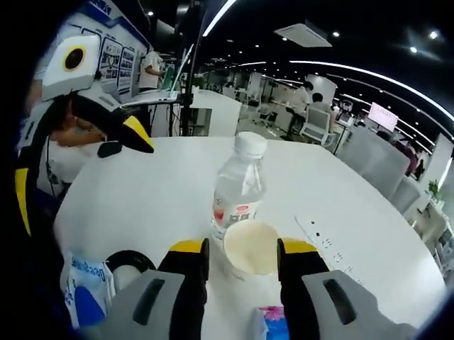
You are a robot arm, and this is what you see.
In reality, the white cap is 3.3 cm wide.
The distance from the camera to the white cap comes out to 14.9 cm.
Seen from the camera, the cream paper cup lies at a depth of 16.4 cm.
